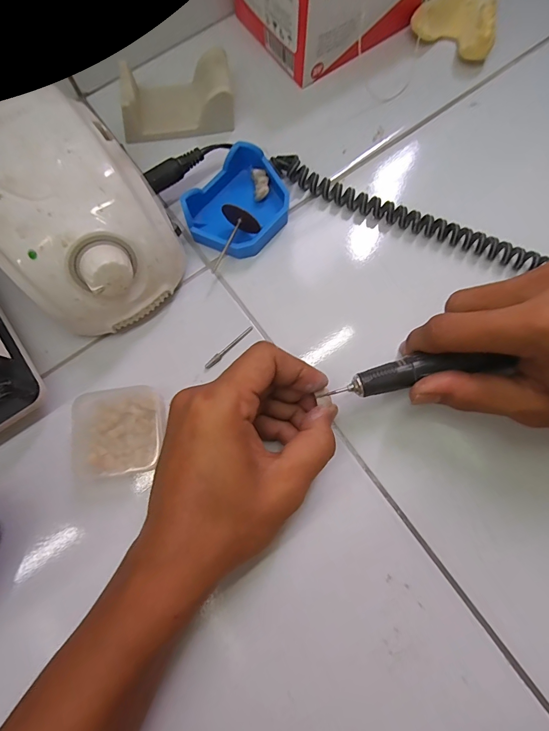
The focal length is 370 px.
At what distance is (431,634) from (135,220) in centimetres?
31.4

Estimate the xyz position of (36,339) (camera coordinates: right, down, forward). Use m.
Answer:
(-0.171, -0.018, 0.263)

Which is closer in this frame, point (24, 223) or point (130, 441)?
point (24, 223)

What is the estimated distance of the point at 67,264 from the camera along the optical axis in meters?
0.21

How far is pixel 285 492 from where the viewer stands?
190mm

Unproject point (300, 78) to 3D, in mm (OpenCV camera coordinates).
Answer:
(21, -240, 305)

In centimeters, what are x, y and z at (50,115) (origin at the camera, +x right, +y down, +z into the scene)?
(-12.8, -14.3, 20.9)

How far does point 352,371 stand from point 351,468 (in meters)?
0.07

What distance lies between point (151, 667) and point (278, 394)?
0.16 metres

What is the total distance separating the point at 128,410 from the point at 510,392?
0.23m

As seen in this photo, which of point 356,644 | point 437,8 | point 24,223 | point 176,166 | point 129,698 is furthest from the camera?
point 437,8

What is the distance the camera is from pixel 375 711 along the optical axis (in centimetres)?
22.3

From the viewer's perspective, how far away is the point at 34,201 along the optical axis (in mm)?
203

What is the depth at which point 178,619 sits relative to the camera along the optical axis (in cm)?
17.6

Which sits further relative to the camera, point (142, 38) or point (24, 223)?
point (142, 38)

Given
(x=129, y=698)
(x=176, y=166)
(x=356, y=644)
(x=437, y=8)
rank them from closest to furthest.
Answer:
(x=129, y=698) < (x=356, y=644) < (x=176, y=166) < (x=437, y=8)

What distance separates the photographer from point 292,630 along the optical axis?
0.23 m

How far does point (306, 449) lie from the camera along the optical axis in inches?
7.98

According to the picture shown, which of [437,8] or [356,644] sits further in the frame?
[437,8]

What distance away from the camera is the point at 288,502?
190mm

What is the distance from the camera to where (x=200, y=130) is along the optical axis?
0.30 meters

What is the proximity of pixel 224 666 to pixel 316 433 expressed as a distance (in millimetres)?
157
